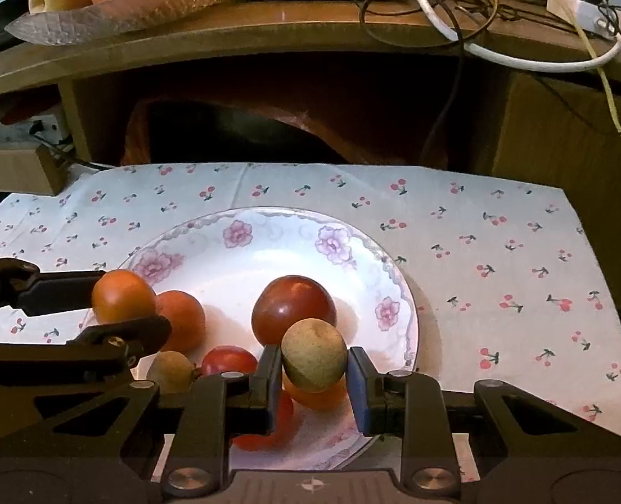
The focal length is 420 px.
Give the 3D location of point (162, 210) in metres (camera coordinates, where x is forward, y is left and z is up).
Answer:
(0.335, 0.124, 0.035)

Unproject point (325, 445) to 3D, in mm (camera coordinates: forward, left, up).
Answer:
(173, -7, -87)

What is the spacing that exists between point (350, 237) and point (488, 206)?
13.2 centimetres

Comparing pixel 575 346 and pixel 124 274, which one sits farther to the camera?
pixel 575 346

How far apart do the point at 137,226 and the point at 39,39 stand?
20.3 centimetres

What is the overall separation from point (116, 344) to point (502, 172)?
1.066ft

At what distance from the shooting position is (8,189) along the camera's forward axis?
0.38 metres

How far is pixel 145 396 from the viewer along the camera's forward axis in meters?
0.08

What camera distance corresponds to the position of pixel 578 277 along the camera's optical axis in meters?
0.25

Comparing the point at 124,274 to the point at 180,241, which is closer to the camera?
the point at 124,274

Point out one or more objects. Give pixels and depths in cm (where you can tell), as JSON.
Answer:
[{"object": "glass dish", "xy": [132, 8]}, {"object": "tan-green round fruit", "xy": [313, 353], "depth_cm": 13.5}, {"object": "wooden shelf", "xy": [311, 22], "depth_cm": 27.2}, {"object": "cherry-print cloth", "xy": [480, 241], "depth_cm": 27.9}, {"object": "dark red fruit", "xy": [292, 309]}, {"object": "small red fruit", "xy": [228, 359], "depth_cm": 19.4}]

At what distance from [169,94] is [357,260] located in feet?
0.96

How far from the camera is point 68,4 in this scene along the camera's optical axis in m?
0.27

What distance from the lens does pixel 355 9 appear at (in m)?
0.31

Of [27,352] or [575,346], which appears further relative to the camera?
[575,346]

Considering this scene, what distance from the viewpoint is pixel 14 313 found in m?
0.26

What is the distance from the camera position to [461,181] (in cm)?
32.6

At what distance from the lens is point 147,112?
40.6 cm
